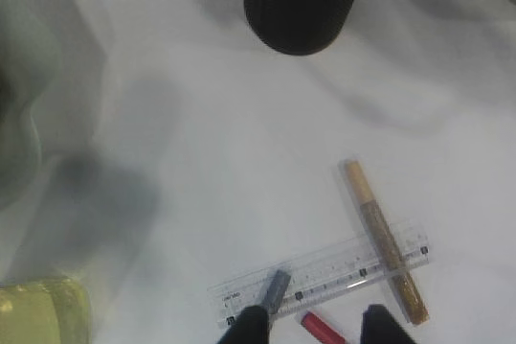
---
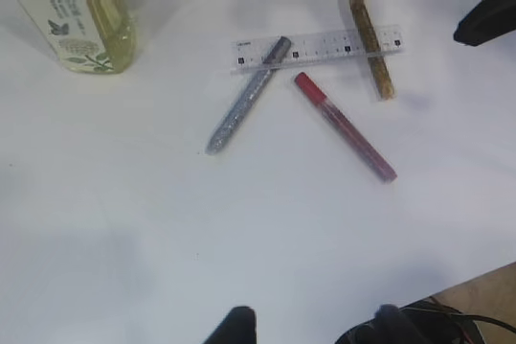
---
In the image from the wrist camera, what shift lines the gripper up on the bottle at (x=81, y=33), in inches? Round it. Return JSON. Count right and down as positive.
{"right_in": -7, "down_in": -3}
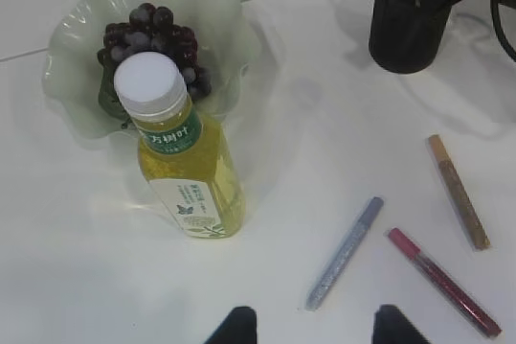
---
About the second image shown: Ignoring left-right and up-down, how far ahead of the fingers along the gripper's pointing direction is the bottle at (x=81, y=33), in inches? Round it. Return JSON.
{"value_in": 11}
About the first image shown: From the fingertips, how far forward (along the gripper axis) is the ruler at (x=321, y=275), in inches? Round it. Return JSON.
{"value_in": 8}
